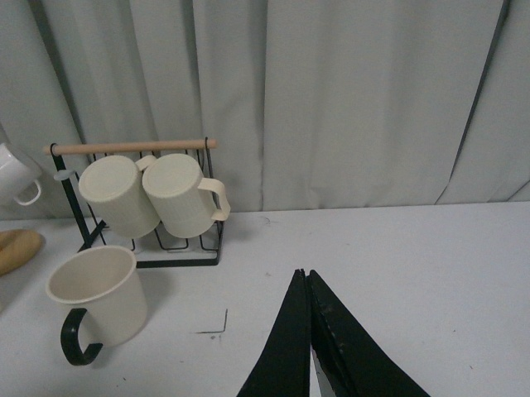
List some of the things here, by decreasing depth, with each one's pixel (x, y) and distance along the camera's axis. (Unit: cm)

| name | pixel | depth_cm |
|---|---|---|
| black wire dish rack | [159, 248] | 52.5 |
| grey curtain | [315, 103] | 49.5 |
| white cup | [18, 171] | 46.8 |
| white cup | [187, 203] | 41.5 |
| white cup | [98, 291] | 41.5 |
| white cup | [112, 185] | 40.3 |

